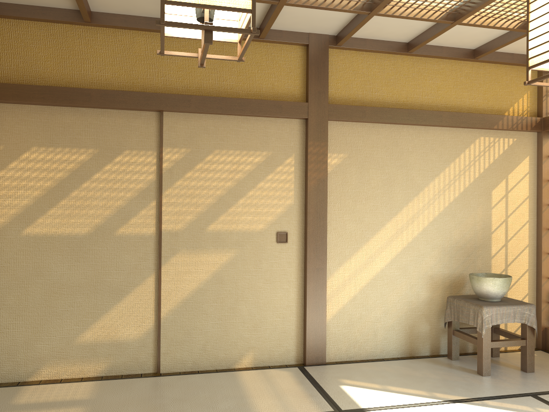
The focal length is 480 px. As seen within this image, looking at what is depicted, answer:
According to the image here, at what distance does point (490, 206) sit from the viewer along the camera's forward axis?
4.79 m

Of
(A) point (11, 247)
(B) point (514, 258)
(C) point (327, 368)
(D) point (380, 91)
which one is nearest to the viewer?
(A) point (11, 247)

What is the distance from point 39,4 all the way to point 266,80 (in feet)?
6.28

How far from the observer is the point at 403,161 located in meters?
4.57

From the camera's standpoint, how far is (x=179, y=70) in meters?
4.10

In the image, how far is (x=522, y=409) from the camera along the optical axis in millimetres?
3365

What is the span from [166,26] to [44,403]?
323cm

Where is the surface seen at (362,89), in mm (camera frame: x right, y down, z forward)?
(827, -1094, 4483)

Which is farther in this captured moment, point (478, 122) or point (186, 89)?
point (478, 122)

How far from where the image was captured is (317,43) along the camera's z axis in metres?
4.30

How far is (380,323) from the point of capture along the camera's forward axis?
178 inches

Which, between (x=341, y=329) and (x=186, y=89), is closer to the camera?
(x=186, y=89)

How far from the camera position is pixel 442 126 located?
15.2 ft

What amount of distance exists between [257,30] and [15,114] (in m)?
3.39

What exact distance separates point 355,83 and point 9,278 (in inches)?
135

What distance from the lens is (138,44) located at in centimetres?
402

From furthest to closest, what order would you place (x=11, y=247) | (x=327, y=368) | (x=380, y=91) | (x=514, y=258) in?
(x=514, y=258)
(x=380, y=91)
(x=327, y=368)
(x=11, y=247)

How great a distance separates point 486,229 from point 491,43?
1789mm

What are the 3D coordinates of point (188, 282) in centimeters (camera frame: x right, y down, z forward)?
(-74, 66, 411)

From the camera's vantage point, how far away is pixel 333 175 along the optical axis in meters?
4.41

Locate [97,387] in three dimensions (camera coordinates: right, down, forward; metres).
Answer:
(-1.38, 1.41, 3.70)

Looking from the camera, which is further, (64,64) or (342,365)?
(342,365)

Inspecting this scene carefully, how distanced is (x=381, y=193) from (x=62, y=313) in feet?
9.81
